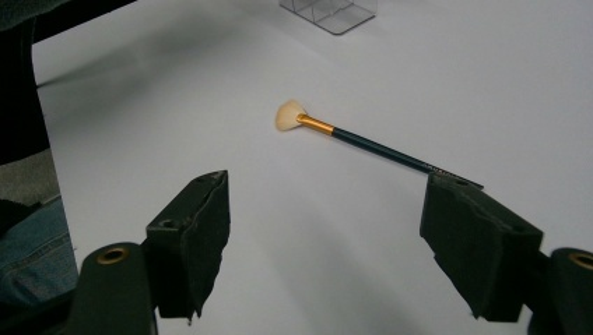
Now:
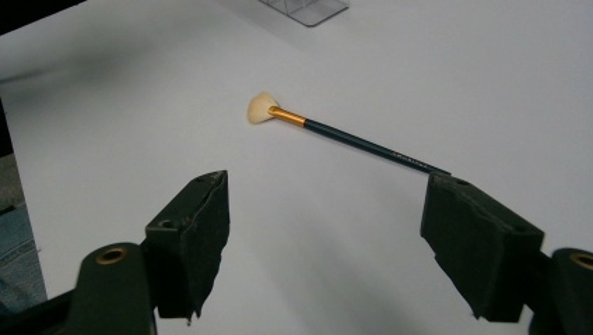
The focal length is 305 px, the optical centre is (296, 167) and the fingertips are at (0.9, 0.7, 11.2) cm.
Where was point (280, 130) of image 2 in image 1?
[307, 137]
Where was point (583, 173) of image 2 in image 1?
out of view
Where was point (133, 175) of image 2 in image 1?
[163, 177]
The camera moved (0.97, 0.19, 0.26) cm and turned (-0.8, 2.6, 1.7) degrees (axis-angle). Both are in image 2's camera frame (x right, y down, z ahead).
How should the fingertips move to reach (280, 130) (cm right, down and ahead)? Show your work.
Same point in image 1: (307, 137)
Lens distortion: small
With the camera's turn undone = (307, 137) rotated by (0.8, -2.6, -1.7) degrees = (292, 133)
Disparity in x = 292 - 280 = 12 px
Pixels from centre = 292 - 296 = -4 px
Depth = (focal length * move right - pixels from centre * move ahead) / disparity = (305 * 0.97 - (-4) * 0.26) / 12 = (295.85 - (-1.04)) / 12 = 296.89 / 12 = 24.7 cm
Right of the camera = (x - centre x) * depth / focal length = (280 - 296) * 24.7 / 305 = -1.3 cm
Down from the camera = (y - centre y) * depth / focal length = (130 - 167) * 24.7 / 305 = -3.0 cm
Offset = (right, down, depth) - fingertips = (-1.3, -3.0, 24.7) - (0.9, 0.7, 11.2) = (-2.2, -3.7, 13.5) cm
Would the fingertips close on that exact spot? no
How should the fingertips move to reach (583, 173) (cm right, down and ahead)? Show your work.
Same point in image 1: out of view, so can't triangulate
Depth: about 18.0 cm
Right of the camera: about 17.1 cm
Down from the camera: about 0.4 cm
Offset = (right, down, depth) - fingertips = (17.1, 0.4, 18.0) - (0.9, 0.7, 11.2) = (16.2, -0.3, 6.8) cm
Would the fingertips close on that exact spot? no
